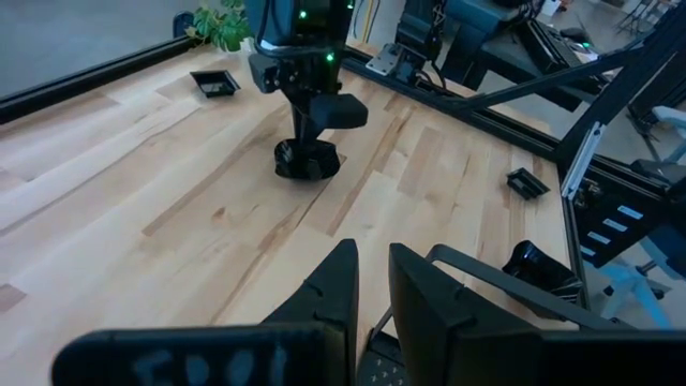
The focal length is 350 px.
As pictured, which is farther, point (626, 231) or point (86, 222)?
point (626, 231)

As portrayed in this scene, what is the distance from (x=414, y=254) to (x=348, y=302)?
0.034 meters

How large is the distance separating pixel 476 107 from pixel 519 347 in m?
0.739

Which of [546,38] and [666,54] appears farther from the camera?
[546,38]

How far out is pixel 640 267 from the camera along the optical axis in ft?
5.270

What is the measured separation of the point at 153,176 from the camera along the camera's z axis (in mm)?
412

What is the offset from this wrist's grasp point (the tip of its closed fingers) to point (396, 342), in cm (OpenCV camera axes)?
(3.9, 12.6, 23.3)

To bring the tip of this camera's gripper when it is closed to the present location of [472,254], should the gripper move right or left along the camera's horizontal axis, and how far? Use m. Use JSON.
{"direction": "right", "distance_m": 0.158}

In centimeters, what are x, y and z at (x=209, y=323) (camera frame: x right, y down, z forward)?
(-12.4, 11.5, 31.3)

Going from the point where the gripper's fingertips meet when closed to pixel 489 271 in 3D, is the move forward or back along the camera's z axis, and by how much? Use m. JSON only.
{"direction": "forward", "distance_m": 0.127}

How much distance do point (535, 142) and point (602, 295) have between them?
1440 mm

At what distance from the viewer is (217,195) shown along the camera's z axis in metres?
0.418

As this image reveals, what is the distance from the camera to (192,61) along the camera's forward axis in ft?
1.997

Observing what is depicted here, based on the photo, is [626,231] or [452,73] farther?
[452,73]

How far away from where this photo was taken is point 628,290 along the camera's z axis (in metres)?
1.593

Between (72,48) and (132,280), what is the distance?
2399 mm

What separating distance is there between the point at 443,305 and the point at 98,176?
0.443m

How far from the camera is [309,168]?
46.0 cm

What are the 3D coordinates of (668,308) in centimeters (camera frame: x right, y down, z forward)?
(150.0, 52.3, 160.2)

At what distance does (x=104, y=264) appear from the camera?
324mm

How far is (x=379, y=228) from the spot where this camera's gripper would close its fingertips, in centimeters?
34.3

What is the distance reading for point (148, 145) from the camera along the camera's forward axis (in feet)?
1.461

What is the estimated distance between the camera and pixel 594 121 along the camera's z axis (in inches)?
24.99

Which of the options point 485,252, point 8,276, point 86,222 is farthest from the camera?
point 485,252

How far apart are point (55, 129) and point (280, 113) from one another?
29.6 cm

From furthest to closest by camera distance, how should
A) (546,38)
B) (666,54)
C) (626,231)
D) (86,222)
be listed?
(546,38)
(626,231)
(666,54)
(86,222)

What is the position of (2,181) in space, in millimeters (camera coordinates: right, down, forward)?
(-354, -15, 355)
